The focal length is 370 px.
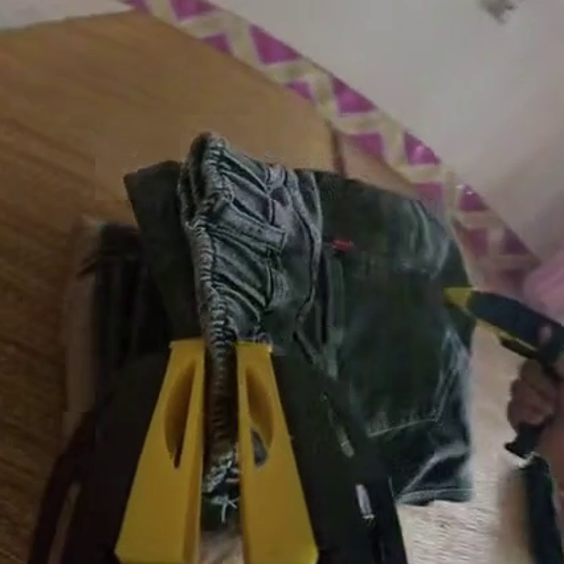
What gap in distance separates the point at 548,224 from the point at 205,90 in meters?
2.17

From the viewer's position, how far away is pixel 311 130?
149.1 centimetres

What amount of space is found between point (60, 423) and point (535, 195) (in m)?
2.54

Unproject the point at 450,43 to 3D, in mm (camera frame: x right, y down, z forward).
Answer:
(851, -1185, 1583)

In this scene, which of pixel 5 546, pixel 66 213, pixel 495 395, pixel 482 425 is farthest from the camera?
pixel 495 395

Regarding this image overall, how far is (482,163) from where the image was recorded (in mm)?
1943

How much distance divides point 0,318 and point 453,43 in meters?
2.10

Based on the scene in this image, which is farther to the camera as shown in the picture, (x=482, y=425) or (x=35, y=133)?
(x=482, y=425)

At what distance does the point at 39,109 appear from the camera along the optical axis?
0.61m

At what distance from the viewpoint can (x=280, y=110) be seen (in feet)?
4.70

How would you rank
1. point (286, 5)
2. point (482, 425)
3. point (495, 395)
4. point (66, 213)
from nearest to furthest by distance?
point (66, 213)
point (482, 425)
point (495, 395)
point (286, 5)

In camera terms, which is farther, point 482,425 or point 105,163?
point 482,425

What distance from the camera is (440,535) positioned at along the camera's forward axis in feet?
1.72

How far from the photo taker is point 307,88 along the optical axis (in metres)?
1.79

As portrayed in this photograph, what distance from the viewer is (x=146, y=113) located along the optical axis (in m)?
0.82

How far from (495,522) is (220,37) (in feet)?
6.95

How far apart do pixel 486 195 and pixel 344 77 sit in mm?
1047

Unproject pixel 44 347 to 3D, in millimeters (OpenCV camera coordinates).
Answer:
(-252, 64, 341)

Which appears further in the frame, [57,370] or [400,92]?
[400,92]

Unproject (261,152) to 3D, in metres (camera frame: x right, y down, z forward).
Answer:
(-0.051, -0.361, 1.025)

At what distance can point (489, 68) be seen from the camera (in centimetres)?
162.5

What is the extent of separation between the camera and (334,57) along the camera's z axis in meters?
1.69

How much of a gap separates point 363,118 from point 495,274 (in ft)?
3.69
